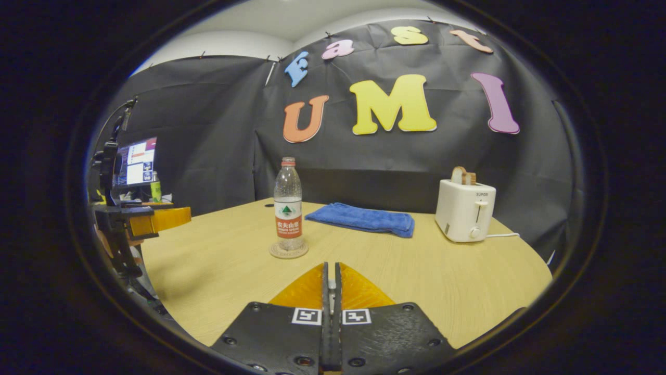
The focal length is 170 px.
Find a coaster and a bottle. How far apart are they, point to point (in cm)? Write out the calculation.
Coaster: at (285, 254), depth ≈ 31.9 cm
Bottle: at (287, 194), depth ≈ 32.5 cm
Offset across the image ≈ 14.5 cm
Depth offset = 32.5 − 31.9 = 0.6 cm
Total distance = √(offset across the image² + depth offset²) = √(14.5² + 0.6²) = 14.5 cm
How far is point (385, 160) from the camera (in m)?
0.607
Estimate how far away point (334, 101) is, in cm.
69.2
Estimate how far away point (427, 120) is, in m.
0.484
